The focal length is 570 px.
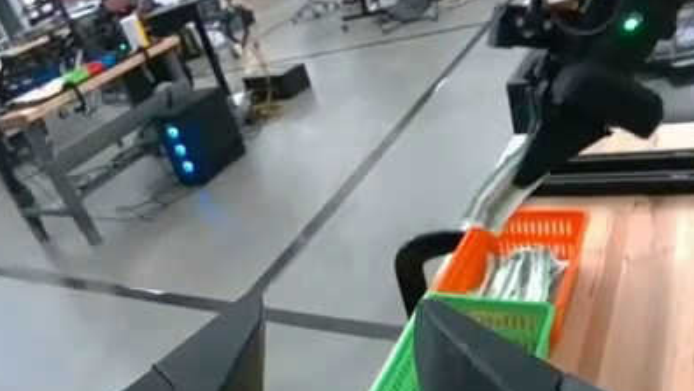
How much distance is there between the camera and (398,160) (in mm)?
3029

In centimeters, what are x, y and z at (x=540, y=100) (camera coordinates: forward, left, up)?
(42.9, -14.0, 6.8)

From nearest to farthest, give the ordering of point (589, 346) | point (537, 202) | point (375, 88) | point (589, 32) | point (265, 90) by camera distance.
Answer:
1. point (589, 32)
2. point (589, 346)
3. point (537, 202)
4. point (375, 88)
5. point (265, 90)

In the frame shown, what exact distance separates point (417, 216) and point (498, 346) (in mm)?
2412

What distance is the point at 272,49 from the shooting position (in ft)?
19.090

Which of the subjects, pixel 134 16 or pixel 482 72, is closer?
pixel 134 16

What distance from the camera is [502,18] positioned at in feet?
1.355

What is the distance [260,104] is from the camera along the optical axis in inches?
179.74

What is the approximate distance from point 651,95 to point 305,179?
284.0 centimetres

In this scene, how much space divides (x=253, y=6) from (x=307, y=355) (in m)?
5.343

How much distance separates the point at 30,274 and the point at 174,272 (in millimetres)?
1085

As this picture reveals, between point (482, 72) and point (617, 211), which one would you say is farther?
point (482, 72)

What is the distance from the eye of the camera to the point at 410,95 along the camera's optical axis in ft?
12.624

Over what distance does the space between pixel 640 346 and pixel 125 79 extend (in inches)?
147.11

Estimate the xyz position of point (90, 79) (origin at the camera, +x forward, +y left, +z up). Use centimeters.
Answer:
(312.1, 144.5, 65.1)

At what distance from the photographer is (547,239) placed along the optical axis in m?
0.600

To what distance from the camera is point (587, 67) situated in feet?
1.202

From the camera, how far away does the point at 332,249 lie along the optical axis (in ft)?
7.953

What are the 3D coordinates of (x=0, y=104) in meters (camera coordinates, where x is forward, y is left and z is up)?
(3.149, 2.000, 0.530)

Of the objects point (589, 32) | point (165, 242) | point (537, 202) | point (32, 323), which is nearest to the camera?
point (589, 32)

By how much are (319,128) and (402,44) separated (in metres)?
1.611

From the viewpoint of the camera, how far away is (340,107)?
4044 mm

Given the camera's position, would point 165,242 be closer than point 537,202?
No
